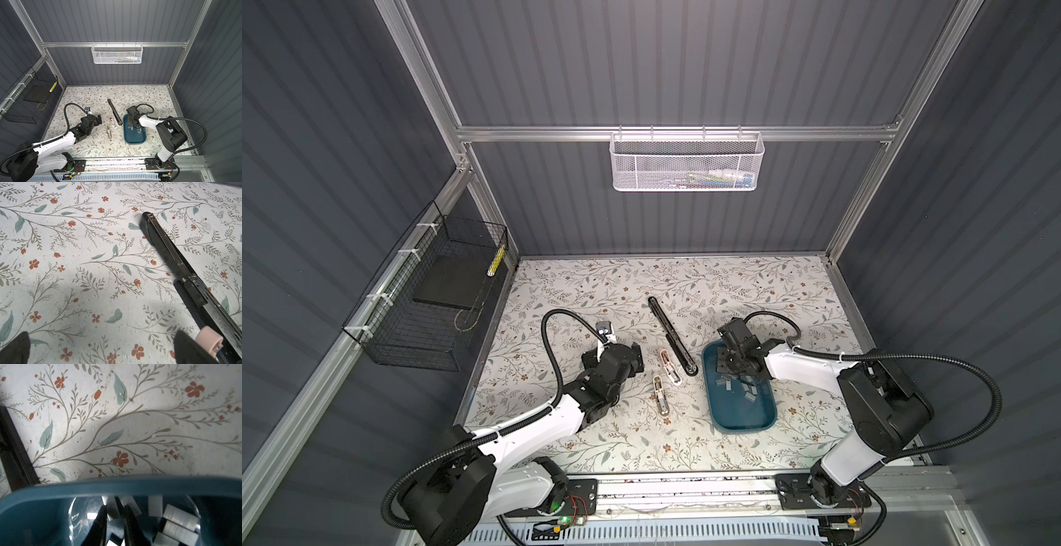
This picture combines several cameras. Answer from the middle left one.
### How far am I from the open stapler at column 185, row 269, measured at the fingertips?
Roughly 20.2 cm.

